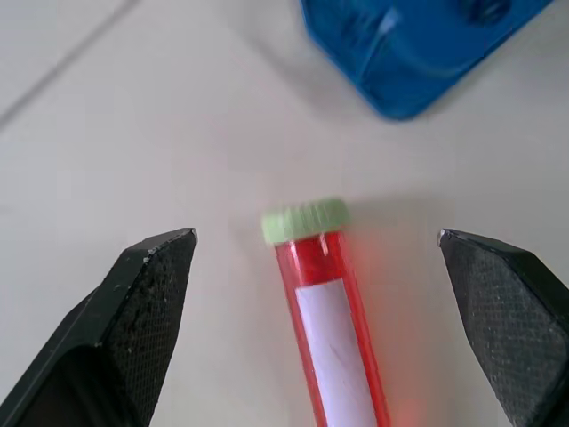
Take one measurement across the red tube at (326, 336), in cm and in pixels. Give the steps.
True size ≈ 3.0 cm
Edges: (297, 343), (368, 327)
Size in pixels = √((368 - 297)² + (343 - 327)²) = 73 px
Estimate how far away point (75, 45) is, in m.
0.17
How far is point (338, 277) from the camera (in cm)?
13.3
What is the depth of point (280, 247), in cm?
13.9
